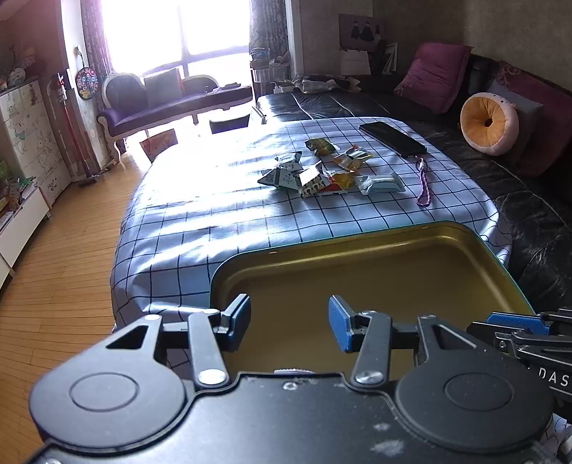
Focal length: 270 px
1. How far is the gold tin tray located at <375, 251> from the orange round cushion located at <489, 123>?
Approximately 1292 mm.
2. Estimate depth: the black phone located at <392, 137>.
545 mm or so.
3. Can you tell me which is farther away, the purple strap located at <424, 182> or the orange round cushion located at <489, 123>?
The more distant is the orange round cushion.
4. Identify the one closer to the camera: the gold tin tray located at <375, 251> or the spot at pixel <367, 49>.
Closer: the gold tin tray located at <375, 251>
5. Depth to the spot at pixel <414, 26>, please.
1736 mm from the camera.
6. How far is the spot at pixel <334, 152> from where the picture was taken?
517 mm from the camera.
7. i need the depth for the spot at pixel <269, 232>
The depth is 365 mm.
